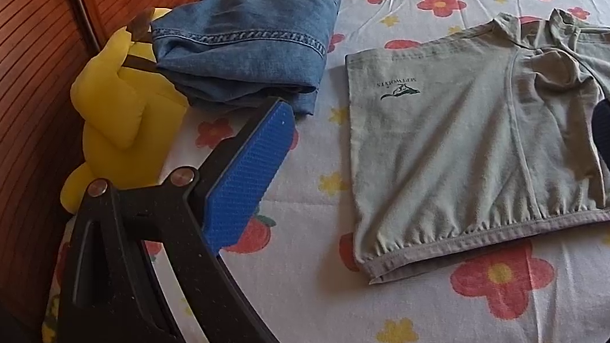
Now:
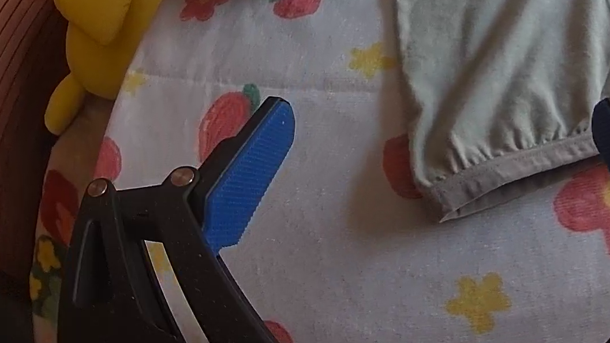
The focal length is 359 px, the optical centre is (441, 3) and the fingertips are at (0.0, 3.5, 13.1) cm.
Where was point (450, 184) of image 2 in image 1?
[375, 262]
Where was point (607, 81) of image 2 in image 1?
[499, 195]
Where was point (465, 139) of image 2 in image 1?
[387, 236]
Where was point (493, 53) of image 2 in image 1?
[413, 179]
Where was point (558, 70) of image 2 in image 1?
[460, 189]
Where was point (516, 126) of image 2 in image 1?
[422, 229]
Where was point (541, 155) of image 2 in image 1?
[436, 247]
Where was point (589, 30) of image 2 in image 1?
[489, 159]
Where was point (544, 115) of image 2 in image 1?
[443, 222]
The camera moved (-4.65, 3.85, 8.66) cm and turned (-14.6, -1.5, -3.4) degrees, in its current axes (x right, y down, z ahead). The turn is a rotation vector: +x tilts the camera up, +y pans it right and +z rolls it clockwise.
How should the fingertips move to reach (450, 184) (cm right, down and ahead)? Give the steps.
Same point in image 1: (375, 262)
Lens distortion: too large to triangulate
Estimated depth ≈ 12.4 cm
Right of the camera ≈ 0.3 cm
Down from the camera ≈ 6.8 cm
Offset = (right, down, depth) − fingertips = (0.3, 6.8, 12.4) − (0.0, 3.5, 13.1) = (0.3, 3.3, -0.7) cm
Would the fingertips close on that exact spot? no
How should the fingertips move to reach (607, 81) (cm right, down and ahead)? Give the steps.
Same point in image 1: (499, 195)
Lens distortion: too large to triangulate
Estimated depth ≈ 17.2 cm
Right of the camera ≈ 8.8 cm
Down from the camera ≈ 4.1 cm
Offset = (right, down, depth) − fingertips = (8.8, 4.1, 17.2) − (0.0, 3.5, 13.1) = (8.8, 0.6, 4.1) cm
Would the fingertips close on that exact spot? no
